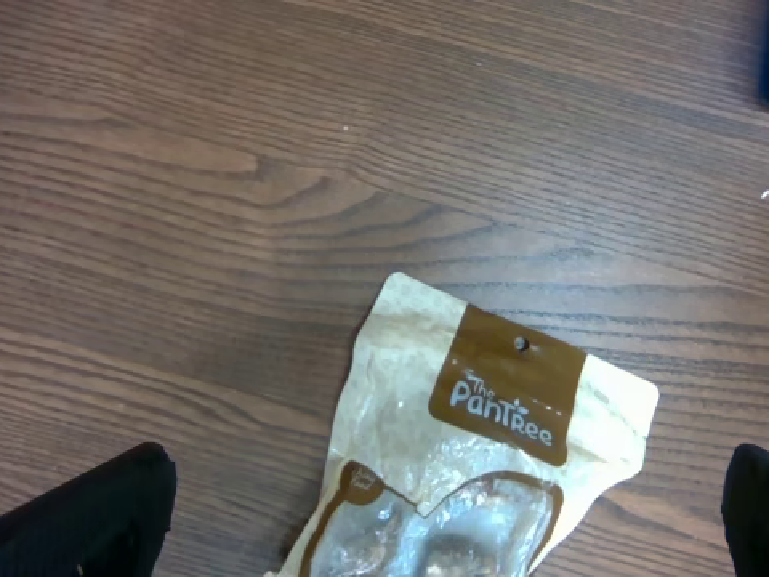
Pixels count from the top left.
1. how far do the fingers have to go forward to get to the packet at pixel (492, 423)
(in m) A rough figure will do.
0.14
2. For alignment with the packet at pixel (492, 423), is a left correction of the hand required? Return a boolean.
False
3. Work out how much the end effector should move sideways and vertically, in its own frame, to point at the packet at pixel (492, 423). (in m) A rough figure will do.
0.03 to the right, 0.11 down
